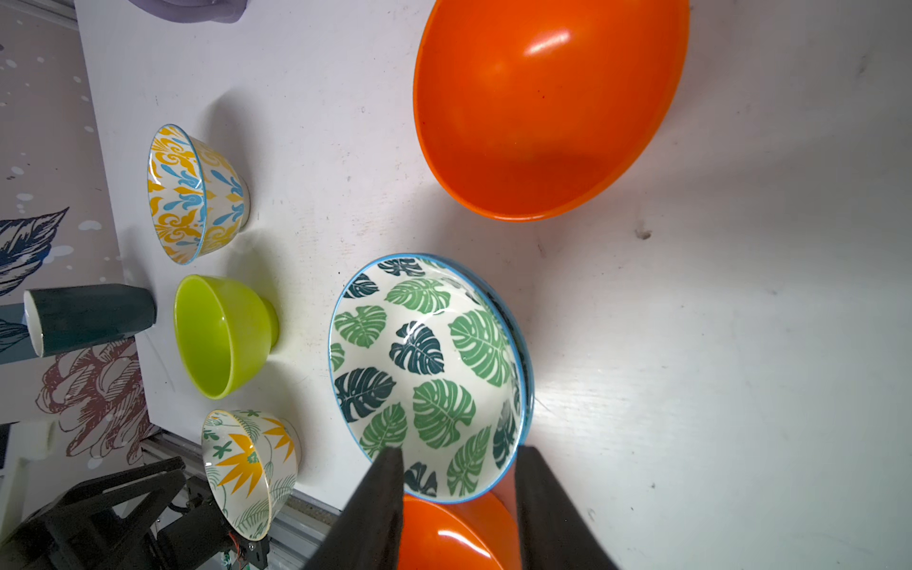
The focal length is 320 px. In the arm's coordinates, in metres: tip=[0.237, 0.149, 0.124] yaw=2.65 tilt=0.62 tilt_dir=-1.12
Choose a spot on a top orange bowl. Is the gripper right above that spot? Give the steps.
Top orange bowl: pixel (546, 81)
Going straight down, the gripper lands at: (516, 395)
Error right in the picture ≈ -0.005 m, ignoring height (the point only appears right of the landing spot because of the viewpoint)
Error up in the picture ≈ 0.141 m
Picture right, in the arm's axes = (cos(yaw), sin(yaw)) = (cos(2.65), sin(2.65)) = (-0.882, 0.472)
Picture up, in the arm's axes = (-sin(yaw), cos(yaw)) = (-0.472, -0.882)
Move = error right · picture right + error up · picture up = -0.005 · (-0.882, 0.472) + 0.141 · (-0.472, -0.882) = (-0.062, -0.127) m
Goal = tip + move = (0.237, 0.149) + (-0.062, -0.127) = (0.175, 0.022) m
Length of the move = √((-0.062)² + (-0.127)²) = 0.141 m
Lined up (within 0.02 m)? 0.141 ≥ 0.02, so no
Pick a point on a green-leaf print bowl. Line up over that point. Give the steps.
Green-leaf print bowl: pixel (429, 366)
Going straight down, the gripper lands at: (516, 395)
Error right in the picture ≈ -0.071 m
Error up in the picture ≈ -0.013 m, ignoring height (the point only appears above the landing spot because of the viewpoint)
Picture right, in the arm's axes = (cos(yaw), sin(yaw)) = (cos(2.65), sin(2.65)) = (-0.882, 0.472)
Picture up, in the arm's axes = (-sin(yaw), cos(yaw)) = (-0.472, -0.882)
Move = error right · picture right + error up · picture up = -0.071 · (-0.882, 0.472) + (-0.013) · (-0.472, -0.882) = (0.069, -0.022) m
Goal = tip + move = (0.237, 0.149) + (0.069, -0.022) = (0.306, 0.127) m
Length of the move = √(0.069² + (-0.022)²) = 0.072 m
Already lined up (within 0.02 m)? 0.072 ≥ 0.02, so no
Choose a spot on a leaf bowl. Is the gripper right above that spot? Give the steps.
Leaf bowl: pixel (254, 495)
Going straight down, the gripper lands at: (516, 395)
Error right in the picture ≈ -0.290 m
Error up in the picture ≈ -0.183 m
Picture right, in the arm's axes = (cos(yaw), sin(yaw)) = (cos(2.65), sin(2.65)) = (-0.882, 0.472)
Picture up, in the arm's axes = (-sin(yaw), cos(yaw)) = (-0.472, -0.882)
Move = error right · picture right + error up · picture up = -0.290 · (-0.882, 0.472) + (-0.183) · (-0.472, -0.882) = (0.342, 0.025) m
Goal = tip + move = (0.237, 0.149) + (0.342, 0.025) = (0.579, 0.174) m
Length of the move = √(0.342² + 0.025²) = 0.343 m
Lined up (within 0.02 m)? 0.343 ≥ 0.02, so no
